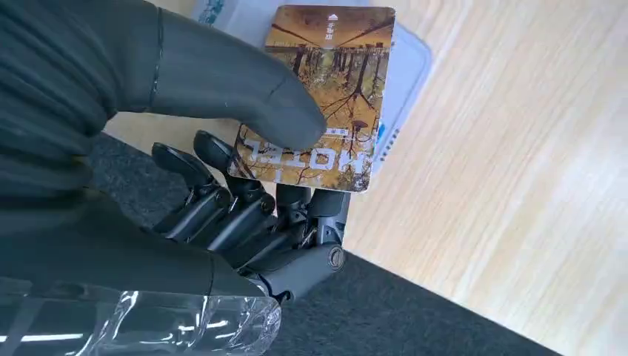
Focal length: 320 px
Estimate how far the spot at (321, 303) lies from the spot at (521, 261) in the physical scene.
33.2 inches

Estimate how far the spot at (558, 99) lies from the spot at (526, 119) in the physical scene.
1.2 inches

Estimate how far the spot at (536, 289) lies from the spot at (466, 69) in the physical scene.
7.5 inches

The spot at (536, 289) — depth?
It's about 10.3 inches away.

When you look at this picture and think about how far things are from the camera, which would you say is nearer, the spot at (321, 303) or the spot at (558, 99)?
The nearer one is the spot at (558, 99).

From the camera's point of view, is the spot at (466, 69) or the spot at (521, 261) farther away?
The spot at (521, 261) is more distant.

